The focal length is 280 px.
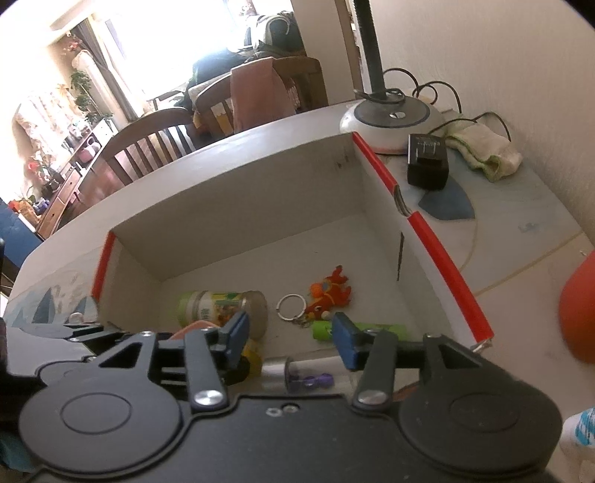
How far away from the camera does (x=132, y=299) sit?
260 millimetres

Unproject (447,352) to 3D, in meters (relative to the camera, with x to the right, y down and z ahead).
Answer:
(0.051, 0.032, 0.077)

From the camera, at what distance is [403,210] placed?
0.577ft

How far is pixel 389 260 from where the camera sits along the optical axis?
257mm

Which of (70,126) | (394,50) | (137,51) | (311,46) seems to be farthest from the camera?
(137,51)

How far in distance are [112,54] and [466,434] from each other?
16.632 feet

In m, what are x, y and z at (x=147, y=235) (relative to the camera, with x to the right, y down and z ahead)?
(-0.157, -0.022, 0.272)

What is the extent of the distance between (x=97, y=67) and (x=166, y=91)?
1.85m

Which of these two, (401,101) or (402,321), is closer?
(402,321)

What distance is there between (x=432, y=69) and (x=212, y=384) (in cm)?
70.1

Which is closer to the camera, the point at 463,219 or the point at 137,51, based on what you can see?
the point at 463,219

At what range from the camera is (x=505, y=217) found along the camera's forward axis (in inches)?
9.85

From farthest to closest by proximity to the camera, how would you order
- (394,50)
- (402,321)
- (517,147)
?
(394,50) > (517,147) > (402,321)

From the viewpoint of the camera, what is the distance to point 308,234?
30.8cm

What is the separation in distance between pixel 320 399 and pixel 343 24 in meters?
2.10

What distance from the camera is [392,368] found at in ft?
0.23

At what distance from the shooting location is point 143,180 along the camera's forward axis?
53.1 cm

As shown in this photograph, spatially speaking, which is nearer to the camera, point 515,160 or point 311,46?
point 515,160

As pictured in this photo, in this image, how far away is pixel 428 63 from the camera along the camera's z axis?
47.2cm

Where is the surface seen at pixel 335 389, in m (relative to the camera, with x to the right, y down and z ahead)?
(0.033, 0.104, 0.195)

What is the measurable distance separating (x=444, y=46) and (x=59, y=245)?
3.289ft

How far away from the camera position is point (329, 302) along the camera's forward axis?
9.62 inches

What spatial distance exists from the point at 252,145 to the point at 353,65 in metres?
1.74
